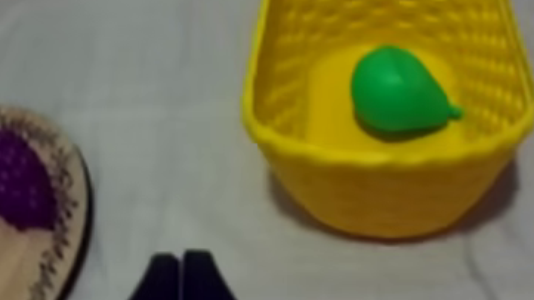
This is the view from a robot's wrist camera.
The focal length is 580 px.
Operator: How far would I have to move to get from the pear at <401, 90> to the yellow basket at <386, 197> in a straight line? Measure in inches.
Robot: Estimated: 4.5 in.
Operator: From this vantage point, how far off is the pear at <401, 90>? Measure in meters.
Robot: Close to 0.400 m.
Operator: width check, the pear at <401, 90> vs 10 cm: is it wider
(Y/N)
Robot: N
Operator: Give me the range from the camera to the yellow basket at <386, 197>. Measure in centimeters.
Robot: Its depth is about 31.7 cm.
